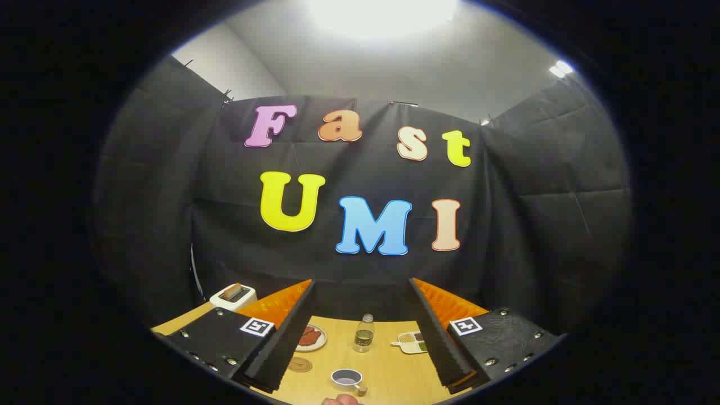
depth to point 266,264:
0.75 m
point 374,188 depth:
0.85 m
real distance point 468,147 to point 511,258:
0.76 m
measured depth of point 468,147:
0.93 m
